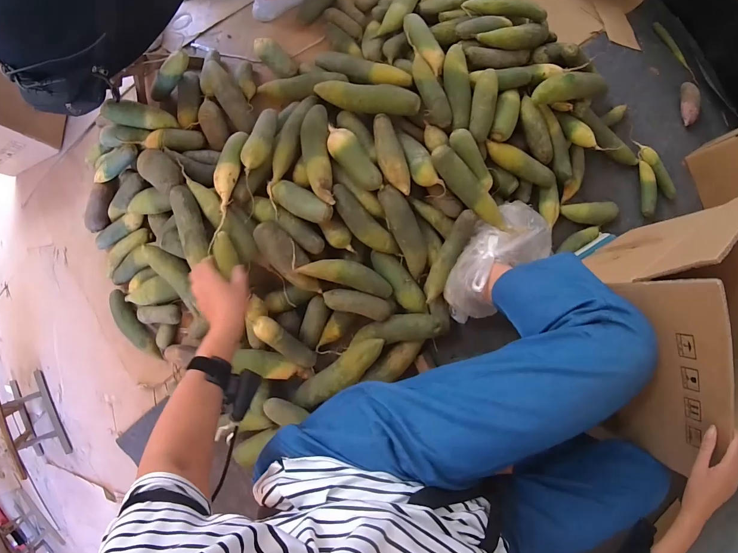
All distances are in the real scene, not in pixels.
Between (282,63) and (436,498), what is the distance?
907 millimetres

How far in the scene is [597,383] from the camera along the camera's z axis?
30.0 cm

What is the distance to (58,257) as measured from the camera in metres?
0.791

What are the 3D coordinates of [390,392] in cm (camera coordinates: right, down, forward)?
(2.5, 12.9, 39.1)

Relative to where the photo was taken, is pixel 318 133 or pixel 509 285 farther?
pixel 318 133

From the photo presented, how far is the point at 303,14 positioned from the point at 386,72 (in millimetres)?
330

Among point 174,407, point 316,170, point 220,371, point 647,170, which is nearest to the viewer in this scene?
point 174,407

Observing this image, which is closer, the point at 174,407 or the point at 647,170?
the point at 174,407

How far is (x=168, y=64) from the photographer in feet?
2.238

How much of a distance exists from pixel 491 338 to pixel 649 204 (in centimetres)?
57.9

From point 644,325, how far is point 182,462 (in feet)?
1.628

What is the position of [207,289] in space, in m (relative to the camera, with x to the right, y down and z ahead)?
(-0.227, 0.019, 0.485)

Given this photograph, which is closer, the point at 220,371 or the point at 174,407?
the point at 174,407

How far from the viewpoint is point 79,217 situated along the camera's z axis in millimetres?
789

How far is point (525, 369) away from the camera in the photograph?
0.340 metres

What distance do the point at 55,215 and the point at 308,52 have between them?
0.885 metres

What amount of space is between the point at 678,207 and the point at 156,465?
1273 millimetres

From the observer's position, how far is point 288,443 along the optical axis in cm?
38.8

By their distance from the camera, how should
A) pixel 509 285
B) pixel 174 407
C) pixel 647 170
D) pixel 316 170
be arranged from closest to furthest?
1. pixel 174 407
2. pixel 509 285
3. pixel 316 170
4. pixel 647 170

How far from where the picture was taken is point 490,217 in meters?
0.697

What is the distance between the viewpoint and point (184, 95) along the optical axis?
2.447 feet

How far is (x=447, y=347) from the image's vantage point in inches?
30.93

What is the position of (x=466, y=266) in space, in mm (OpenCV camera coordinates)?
(181, -18, 669)
